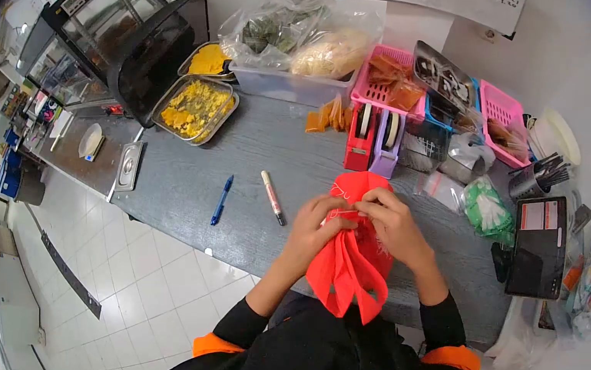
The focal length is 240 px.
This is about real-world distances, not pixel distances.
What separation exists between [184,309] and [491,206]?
1632 mm

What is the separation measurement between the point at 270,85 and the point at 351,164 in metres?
0.332

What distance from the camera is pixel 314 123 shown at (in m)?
0.621

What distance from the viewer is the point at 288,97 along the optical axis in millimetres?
653

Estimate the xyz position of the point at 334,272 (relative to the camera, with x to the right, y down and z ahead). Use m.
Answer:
(0.045, 0.099, 0.256)

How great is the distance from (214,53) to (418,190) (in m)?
0.793

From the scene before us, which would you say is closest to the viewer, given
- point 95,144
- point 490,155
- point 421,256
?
point 421,256

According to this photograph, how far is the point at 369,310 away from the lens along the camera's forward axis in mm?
213

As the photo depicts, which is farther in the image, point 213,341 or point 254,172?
point 254,172

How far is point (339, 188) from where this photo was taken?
0.425m

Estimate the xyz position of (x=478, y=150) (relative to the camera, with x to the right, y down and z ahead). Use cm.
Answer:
(44.7, -10.1, 44.8)

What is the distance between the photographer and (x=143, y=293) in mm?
1276

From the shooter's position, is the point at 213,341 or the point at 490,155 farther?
the point at 490,155

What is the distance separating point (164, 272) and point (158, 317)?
338mm

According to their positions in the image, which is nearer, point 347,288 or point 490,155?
point 347,288

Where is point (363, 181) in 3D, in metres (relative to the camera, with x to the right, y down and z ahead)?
(0.123, -0.008, 0.416)

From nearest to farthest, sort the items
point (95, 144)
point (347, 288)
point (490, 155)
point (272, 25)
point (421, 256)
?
1. point (347, 288)
2. point (421, 256)
3. point (490, 155)
4. point (272, 25)
5. point (95, 144)

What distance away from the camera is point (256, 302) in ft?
1.028

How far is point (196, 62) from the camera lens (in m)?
0.767

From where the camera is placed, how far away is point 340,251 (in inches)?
10.60

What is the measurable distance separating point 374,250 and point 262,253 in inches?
11.13

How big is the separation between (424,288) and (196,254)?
137.3 centimetres

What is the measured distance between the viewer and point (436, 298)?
27.1cm
